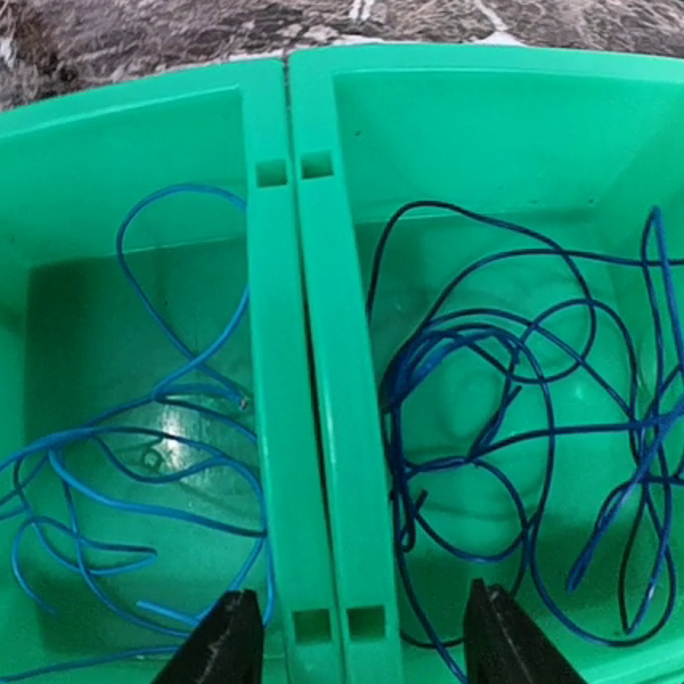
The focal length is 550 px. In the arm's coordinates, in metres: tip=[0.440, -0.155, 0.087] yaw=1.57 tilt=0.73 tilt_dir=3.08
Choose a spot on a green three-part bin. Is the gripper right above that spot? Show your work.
Green three-part bin: at (2, 329)
Spot straight below the gripper: (365, 614)
Error right in the image ≈ -0.120 m
Error up in the image ≈ 0.073 m
Image right, in the arm's axes = (cos(yaw), sin(yaw)) = (cos(1.57), sin(1.57)) = (0.001, 1.000)
Image up, in the arm's axes = (-sin(yaw), cos(yaw)) = (-1.000, 0.001)
Move = error right * image right + error up * image up = -0.120 * (0.001, 1.000) + 0.073 * (-1.000, 0.001) = (-0.073, -0.120) m
Goal = tip + move = (0.440, -0.155) + (-0.073, -0.120) = (0.367, -0.275) m
Distance to move = sqrt((-0.073)^2 + (-0.120)^2) = 0.140 m
Lined up (within 0.02 m)? 0.140 >= 0.02, so no
